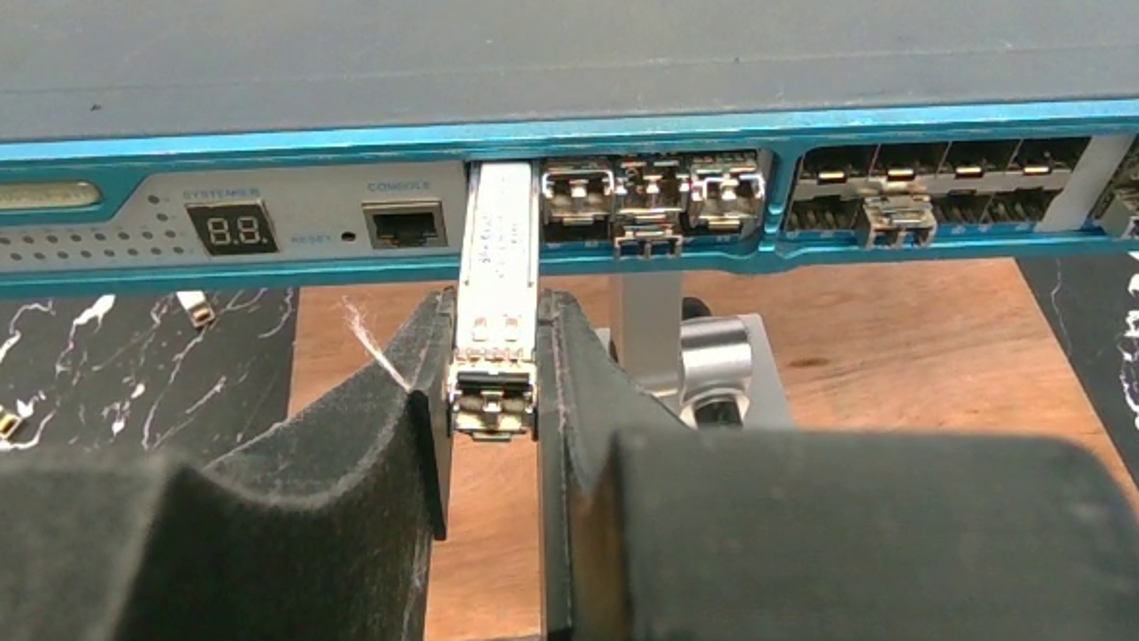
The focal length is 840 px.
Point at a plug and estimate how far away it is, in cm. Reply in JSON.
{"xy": [499, 300], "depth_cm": 13.4}
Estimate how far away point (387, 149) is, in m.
0.154
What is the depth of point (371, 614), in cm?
6.4
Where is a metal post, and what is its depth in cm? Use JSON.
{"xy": [717, 367], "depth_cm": 40.0}
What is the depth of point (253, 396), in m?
0.472
